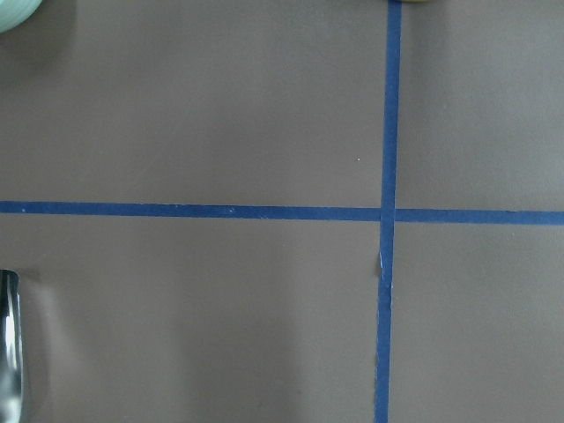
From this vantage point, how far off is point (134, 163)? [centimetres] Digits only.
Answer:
32.0
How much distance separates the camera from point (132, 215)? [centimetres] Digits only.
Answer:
32.2
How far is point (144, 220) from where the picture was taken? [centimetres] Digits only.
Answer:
32.1
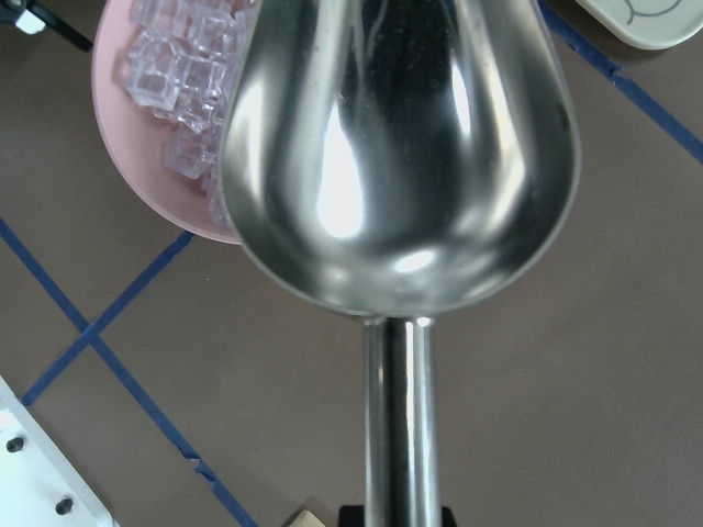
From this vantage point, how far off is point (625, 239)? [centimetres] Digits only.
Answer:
33.1
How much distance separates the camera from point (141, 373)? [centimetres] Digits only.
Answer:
38.2
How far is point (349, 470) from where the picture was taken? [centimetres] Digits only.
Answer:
35.5
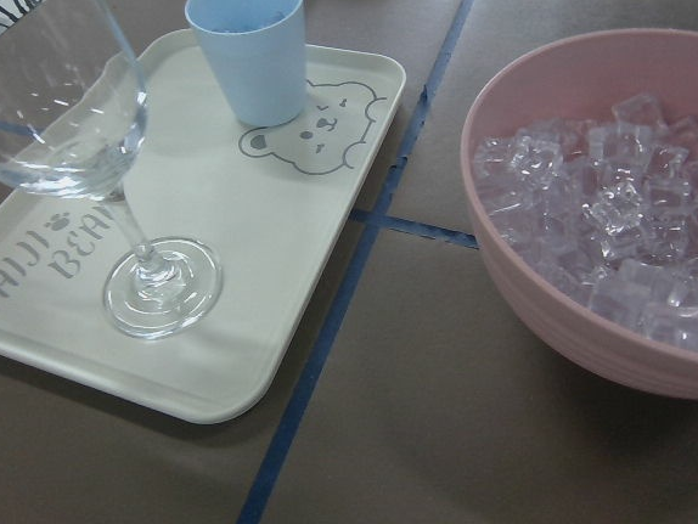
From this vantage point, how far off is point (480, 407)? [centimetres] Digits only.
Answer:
28.0
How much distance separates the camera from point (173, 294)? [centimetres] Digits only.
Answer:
33.0
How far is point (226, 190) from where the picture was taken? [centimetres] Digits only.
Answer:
38.2
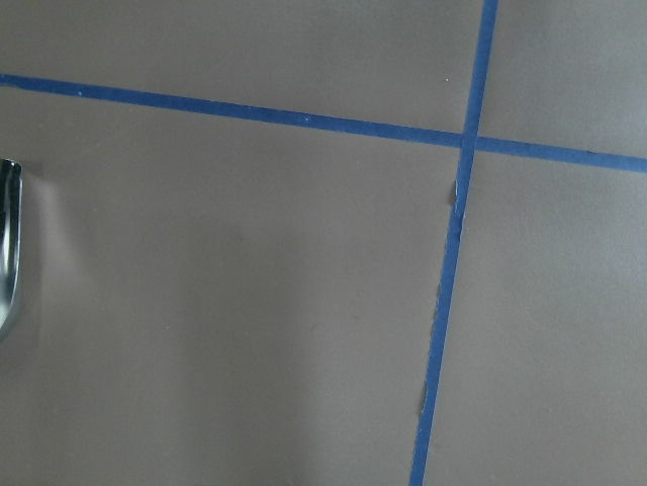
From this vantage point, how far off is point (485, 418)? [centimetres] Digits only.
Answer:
34.9
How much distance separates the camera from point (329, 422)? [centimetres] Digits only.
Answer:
35.3
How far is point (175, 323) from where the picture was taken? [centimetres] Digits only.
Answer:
35.3
